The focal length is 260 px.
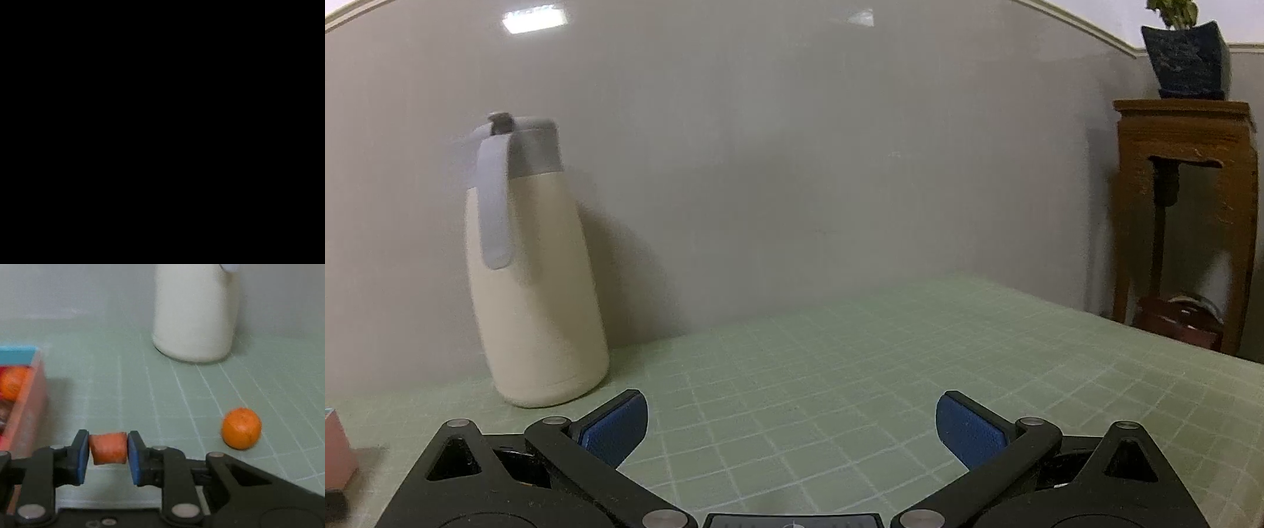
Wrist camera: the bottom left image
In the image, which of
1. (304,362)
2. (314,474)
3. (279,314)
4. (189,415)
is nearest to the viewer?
(314,474)

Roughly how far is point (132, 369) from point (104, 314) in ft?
0.590

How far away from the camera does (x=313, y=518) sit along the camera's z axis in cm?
5.7

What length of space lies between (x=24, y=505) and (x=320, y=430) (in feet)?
1.021

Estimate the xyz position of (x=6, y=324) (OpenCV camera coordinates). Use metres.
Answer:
(-0.305, -0.140, 0.437)

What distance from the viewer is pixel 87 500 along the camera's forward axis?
0.178 metres

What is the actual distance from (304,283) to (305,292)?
0.80 inches

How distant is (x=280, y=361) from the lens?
0.410 metres

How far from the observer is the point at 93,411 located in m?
0.265

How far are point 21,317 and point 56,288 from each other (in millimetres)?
93

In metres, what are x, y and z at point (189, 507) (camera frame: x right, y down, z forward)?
(0.008, 0.030, 0.067)

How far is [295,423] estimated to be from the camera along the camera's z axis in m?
0.277

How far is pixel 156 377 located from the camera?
334 millimetres

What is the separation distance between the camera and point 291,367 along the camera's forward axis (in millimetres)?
396

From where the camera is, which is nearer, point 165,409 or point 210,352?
point 165,409

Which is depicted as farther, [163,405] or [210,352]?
[210,352]

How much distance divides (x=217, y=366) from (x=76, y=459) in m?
0.304

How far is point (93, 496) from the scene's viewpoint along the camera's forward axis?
0.182 m

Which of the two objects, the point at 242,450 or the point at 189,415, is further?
the point at 189,415

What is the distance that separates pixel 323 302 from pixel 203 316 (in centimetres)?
39.9

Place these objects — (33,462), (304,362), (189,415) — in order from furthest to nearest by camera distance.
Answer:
(304,362)
(189,415)
(33,462)

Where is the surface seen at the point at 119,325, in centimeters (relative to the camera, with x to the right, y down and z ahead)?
(-7.9, -13.1, 47.2)

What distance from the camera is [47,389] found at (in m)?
0.287
